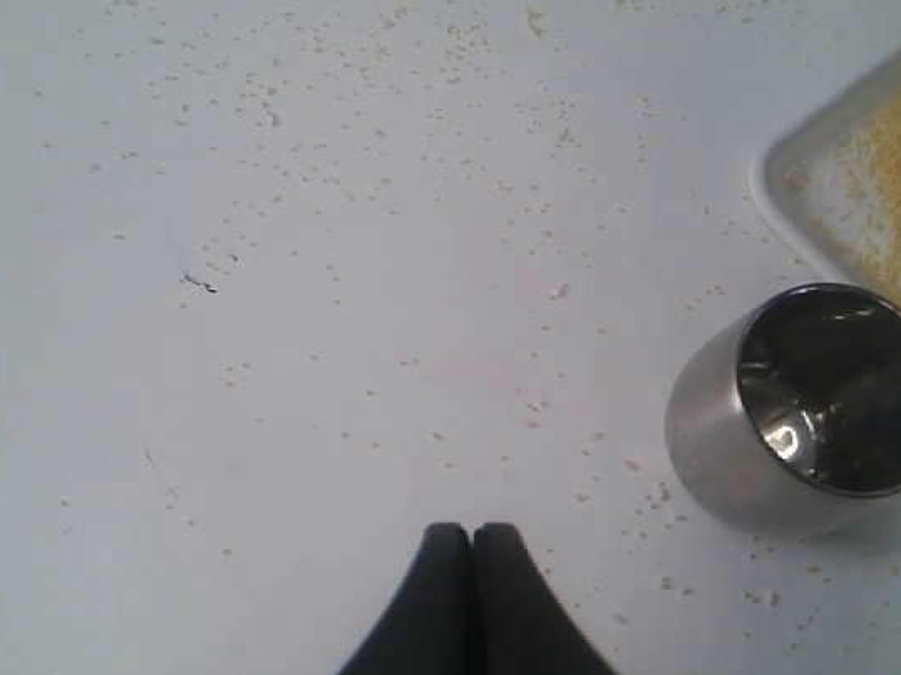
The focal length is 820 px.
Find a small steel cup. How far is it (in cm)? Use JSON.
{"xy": [813, 411], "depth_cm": 31.1}
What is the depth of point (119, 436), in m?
0.31
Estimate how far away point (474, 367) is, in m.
0.33
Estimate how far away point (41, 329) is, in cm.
32.1
